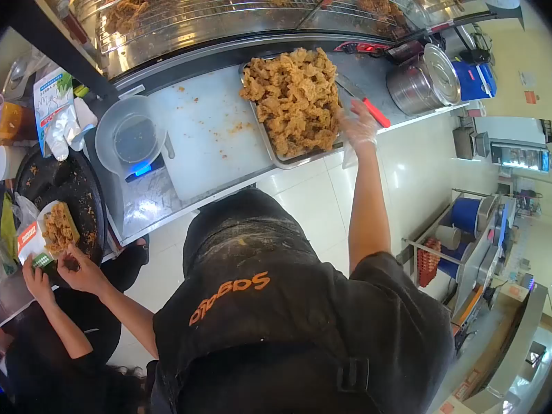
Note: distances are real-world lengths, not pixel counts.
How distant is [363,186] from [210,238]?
1.090ft

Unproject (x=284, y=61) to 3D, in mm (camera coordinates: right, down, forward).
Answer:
(19, -319, 386)

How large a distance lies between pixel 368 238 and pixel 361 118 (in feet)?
0.849

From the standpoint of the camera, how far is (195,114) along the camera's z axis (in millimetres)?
439

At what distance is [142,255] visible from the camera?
1173 mm

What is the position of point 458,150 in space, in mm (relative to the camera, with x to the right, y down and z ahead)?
(2880, -902, 2339)

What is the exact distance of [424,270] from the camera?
6.227 feet

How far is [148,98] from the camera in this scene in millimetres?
388

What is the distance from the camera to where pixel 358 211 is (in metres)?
0.413

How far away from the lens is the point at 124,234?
432 millimetres

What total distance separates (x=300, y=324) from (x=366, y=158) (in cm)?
37.6

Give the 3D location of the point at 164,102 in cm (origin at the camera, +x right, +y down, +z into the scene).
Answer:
(-26.4, -24.7, 40.9)

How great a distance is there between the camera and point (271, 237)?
38.6 cm

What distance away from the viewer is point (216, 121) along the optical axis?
45.5cm

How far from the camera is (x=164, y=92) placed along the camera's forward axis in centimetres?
40.6
